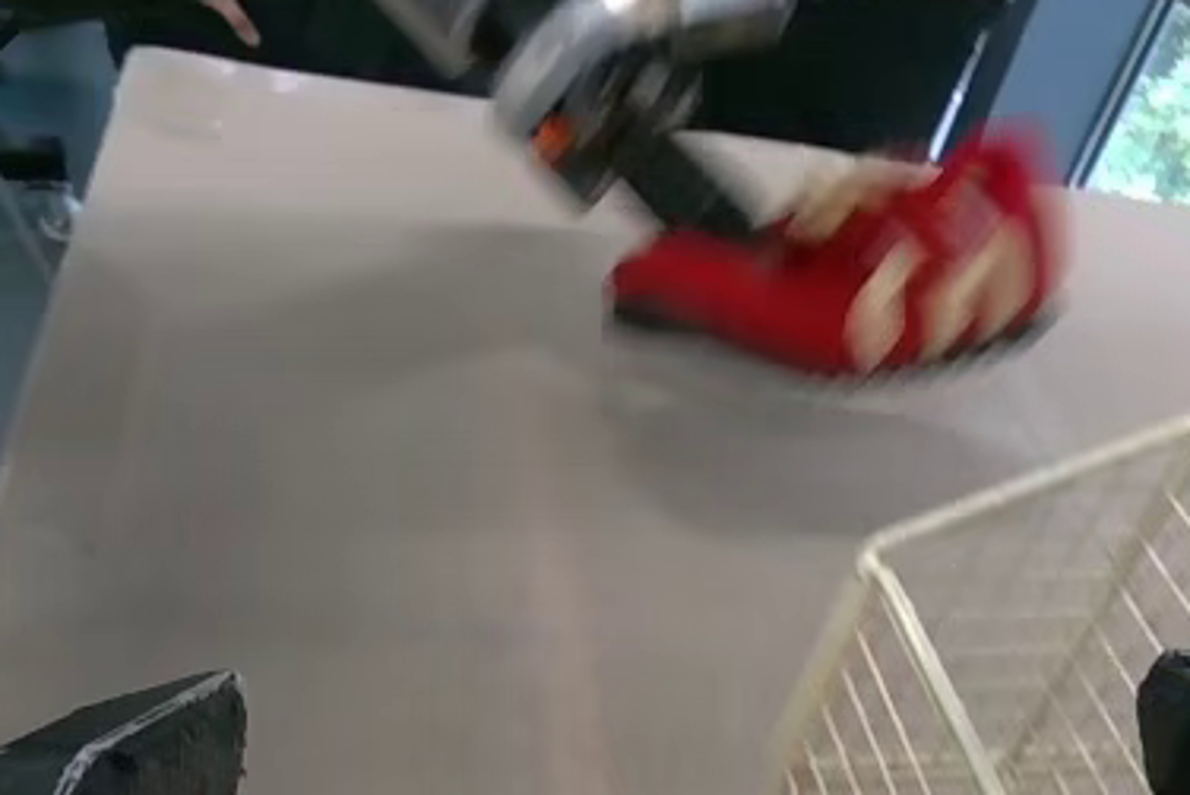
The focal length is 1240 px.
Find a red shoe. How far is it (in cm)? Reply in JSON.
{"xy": [900, 267], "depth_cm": 40.4}
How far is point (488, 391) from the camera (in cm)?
44.4
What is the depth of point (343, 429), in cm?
41.5
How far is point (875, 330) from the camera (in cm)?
40.6
